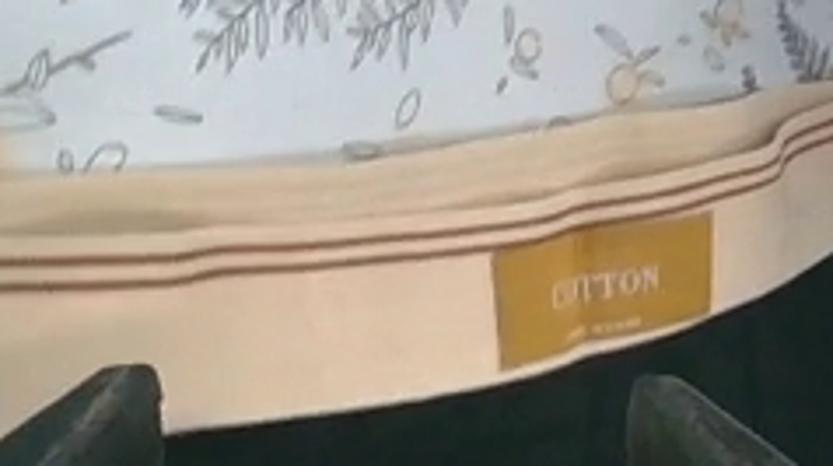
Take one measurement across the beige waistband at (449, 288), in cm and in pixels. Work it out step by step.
True span ≈ 4.5 cm
Edges: (429, 152), (465, 392)
Apparent span = √((465 - 429)² + (392 - 152)²) = 243 px
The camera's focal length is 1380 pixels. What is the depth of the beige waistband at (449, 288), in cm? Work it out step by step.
Distance = focal length × true span / apparent span = 1380 × 4.5 / 243 = 25.6 cm
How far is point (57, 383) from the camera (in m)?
0.209
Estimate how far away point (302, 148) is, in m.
0.242
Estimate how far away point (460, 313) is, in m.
0.259
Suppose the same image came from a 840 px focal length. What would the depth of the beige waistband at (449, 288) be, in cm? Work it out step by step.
Distance = focal length × true span / apparent span = 840 × 4.5 / 243 = 15.6 cm
